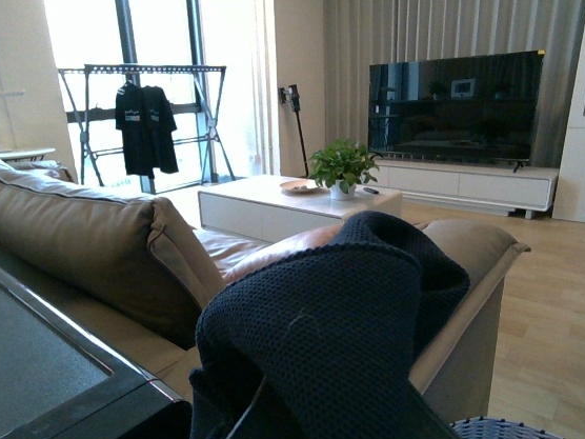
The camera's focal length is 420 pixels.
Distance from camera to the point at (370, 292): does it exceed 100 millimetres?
Nope.

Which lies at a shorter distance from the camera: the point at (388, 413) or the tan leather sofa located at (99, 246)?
point at (388, 413)

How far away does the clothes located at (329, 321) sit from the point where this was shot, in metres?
0.064

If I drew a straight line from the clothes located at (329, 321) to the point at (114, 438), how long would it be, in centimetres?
21.2

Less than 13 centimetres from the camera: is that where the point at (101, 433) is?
Nope.

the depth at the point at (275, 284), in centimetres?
7.0

